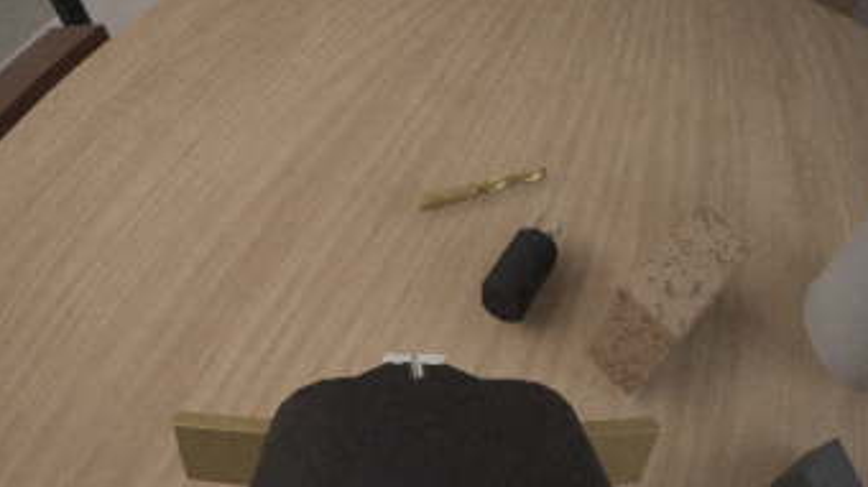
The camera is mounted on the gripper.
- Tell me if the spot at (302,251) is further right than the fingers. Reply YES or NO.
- NO
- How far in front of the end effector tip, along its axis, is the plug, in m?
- 0.088 m along the approach axis.
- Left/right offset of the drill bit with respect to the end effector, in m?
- It's 0.047 m to the right.
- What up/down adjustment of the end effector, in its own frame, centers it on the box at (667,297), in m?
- It's 0.012 m up.
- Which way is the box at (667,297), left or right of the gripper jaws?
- Right, no doubt.
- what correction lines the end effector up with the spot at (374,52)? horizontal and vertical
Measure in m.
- It needs 0.025 m to the left and 0.130 m up.
